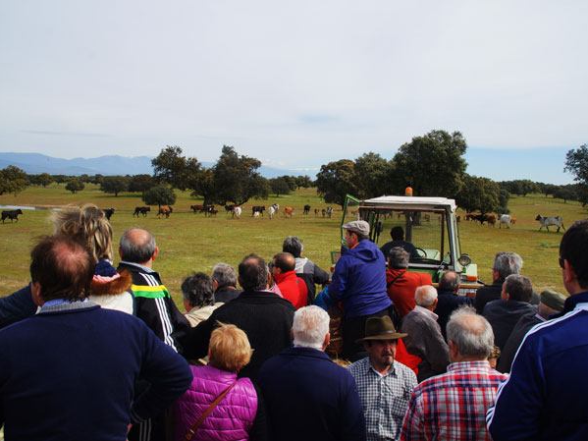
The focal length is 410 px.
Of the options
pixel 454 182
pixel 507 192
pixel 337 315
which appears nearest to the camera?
pixel 337 315

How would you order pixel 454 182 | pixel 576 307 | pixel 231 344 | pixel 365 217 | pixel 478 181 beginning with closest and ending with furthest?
pixel 576 307 → pixel 231 344 → pixel 365 217 → pixel 454 182 → pixel 478 181

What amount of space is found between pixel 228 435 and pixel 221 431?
51mm

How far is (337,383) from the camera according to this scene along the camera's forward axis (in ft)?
8.15

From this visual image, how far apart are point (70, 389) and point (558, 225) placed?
42559mm

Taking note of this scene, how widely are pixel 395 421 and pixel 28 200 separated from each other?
2751 inches

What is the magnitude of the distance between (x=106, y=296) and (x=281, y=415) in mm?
1332

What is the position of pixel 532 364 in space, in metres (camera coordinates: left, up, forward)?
(-0.95, -0.57, 1.60)

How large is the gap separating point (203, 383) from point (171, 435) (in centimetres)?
51

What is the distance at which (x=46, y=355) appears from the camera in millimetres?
1728

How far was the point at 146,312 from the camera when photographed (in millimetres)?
2909

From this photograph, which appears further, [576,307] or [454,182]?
[454,182]

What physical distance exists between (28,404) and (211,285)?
102 inches

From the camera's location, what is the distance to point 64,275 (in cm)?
187

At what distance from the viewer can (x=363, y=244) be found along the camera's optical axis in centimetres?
471

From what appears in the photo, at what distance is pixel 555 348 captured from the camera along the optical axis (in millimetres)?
1564

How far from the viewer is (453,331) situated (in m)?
2.47

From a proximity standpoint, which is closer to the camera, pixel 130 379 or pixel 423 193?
pixel 130 379

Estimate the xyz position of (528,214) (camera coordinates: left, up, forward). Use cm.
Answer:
(-3278, 82, 5640)

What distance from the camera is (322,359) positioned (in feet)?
8.45

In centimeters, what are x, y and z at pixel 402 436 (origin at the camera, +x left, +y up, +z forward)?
(-64, -126, 236)

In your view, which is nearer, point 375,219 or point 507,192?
point 375,219

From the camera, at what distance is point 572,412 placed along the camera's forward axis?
1531mm
